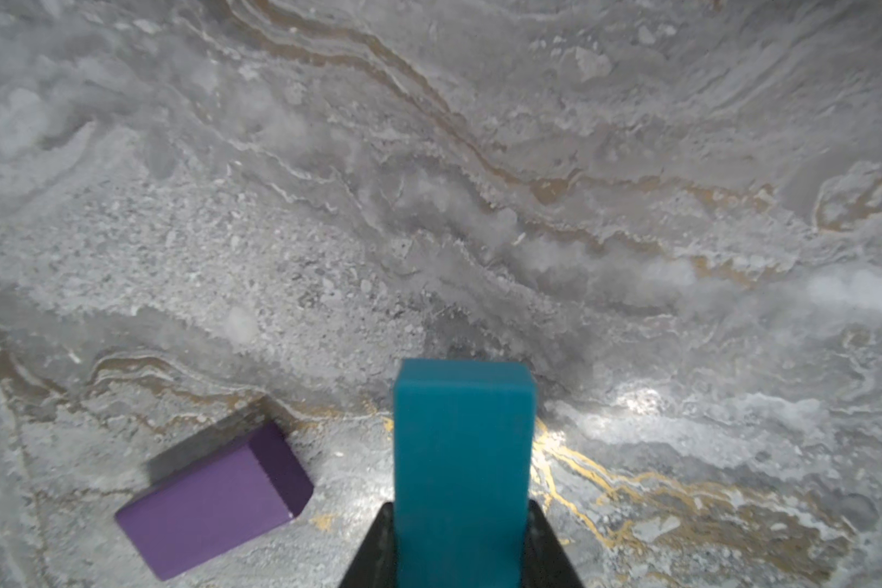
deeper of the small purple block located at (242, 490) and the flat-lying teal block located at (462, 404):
small purple block
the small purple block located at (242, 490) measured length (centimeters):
6.2
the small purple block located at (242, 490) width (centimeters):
3.1
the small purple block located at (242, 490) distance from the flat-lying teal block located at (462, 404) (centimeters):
9.5
